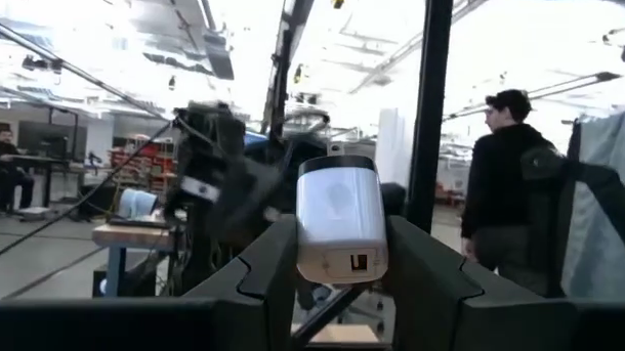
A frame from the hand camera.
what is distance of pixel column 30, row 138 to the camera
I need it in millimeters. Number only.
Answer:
4578
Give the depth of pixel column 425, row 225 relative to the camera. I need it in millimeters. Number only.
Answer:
561
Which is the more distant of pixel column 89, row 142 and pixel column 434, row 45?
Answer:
pixel column 89, row 142
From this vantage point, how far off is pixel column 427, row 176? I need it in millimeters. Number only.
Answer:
561
